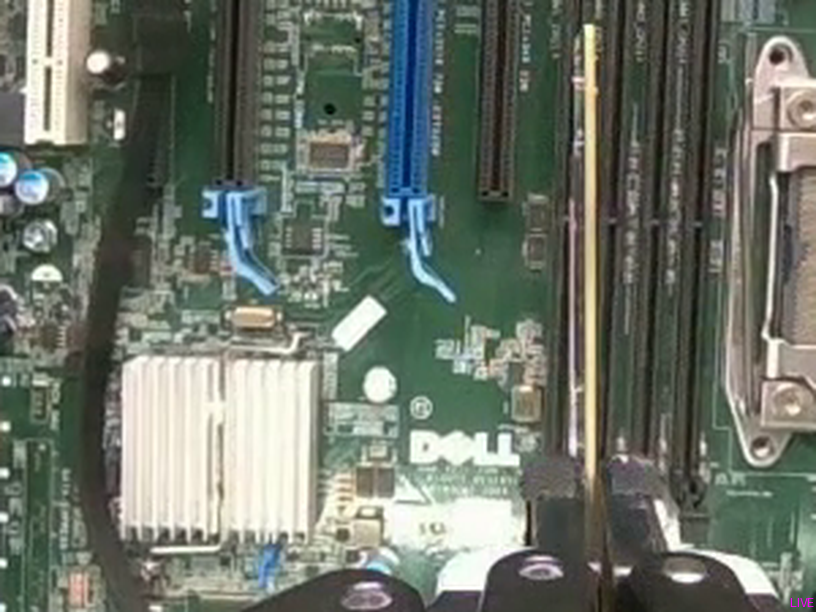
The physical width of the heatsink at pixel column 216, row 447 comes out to 0.045 m.
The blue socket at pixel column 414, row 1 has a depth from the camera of 0.250 m.
